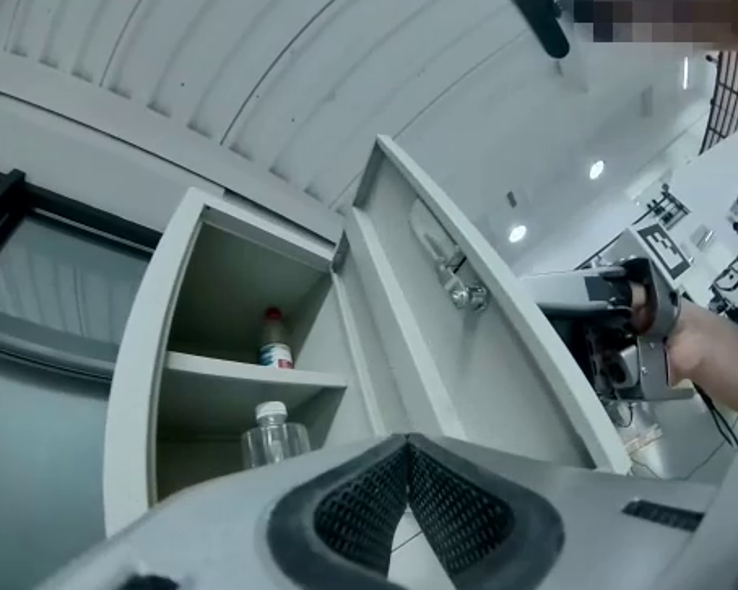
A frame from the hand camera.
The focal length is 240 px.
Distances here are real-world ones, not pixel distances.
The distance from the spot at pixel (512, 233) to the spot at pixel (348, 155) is 5.60 m.
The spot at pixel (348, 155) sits 1.32 m from the camera.
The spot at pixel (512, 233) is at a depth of 5.45 m.
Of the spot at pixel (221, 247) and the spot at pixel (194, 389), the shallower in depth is the spot at pixel (194, 389).
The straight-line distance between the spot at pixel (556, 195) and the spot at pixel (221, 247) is 6.89 m.
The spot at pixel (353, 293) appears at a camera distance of 0.40 m.
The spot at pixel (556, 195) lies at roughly 4.77 m from the camera.
